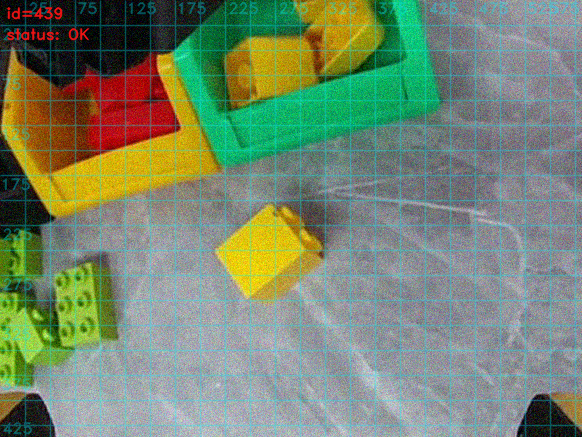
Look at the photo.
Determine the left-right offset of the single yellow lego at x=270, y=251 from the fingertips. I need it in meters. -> Left 0.007 m
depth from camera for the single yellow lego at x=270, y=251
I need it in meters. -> ~0.276 m
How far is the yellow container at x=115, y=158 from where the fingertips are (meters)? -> ~0.248 m
